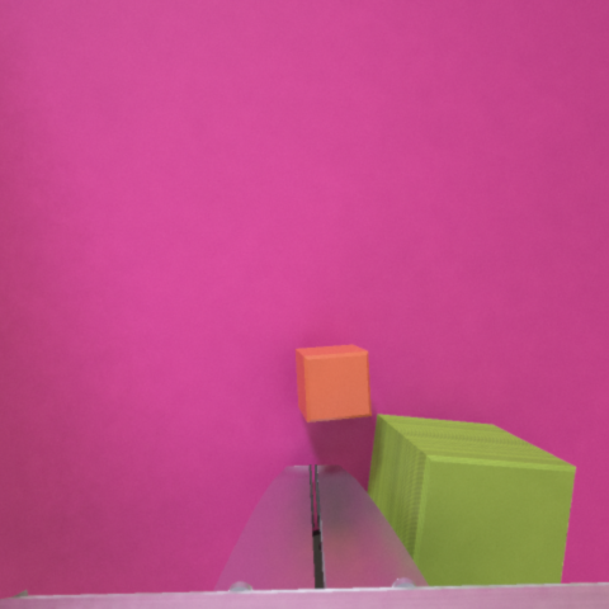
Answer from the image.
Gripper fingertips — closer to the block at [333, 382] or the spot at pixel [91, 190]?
The block at [333, 382]
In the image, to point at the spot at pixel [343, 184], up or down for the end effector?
Up
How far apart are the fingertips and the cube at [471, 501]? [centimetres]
5.5 cm
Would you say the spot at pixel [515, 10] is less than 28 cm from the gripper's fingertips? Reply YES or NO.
YES
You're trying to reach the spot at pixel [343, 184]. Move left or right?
Right
